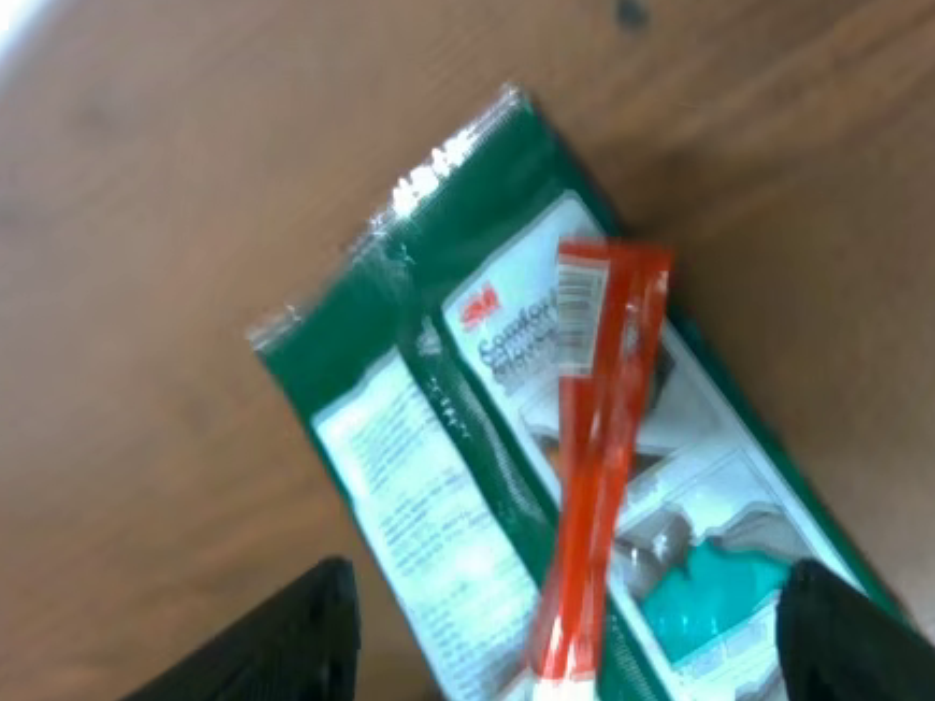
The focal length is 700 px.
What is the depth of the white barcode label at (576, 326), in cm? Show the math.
Actual span ≈ 3.4 cm
Endpoints: (571, 372), (584, 259)
Span in the image = sqrt((584 - 571)^2 + (372 - 259)^2) = 114 px
Distance from the camera = focal length * actual span / span in the image = 700 * 3.4 / 114 = 20.9 cm
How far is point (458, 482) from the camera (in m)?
0.225
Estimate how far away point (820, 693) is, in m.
0.081
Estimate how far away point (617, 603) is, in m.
0.198
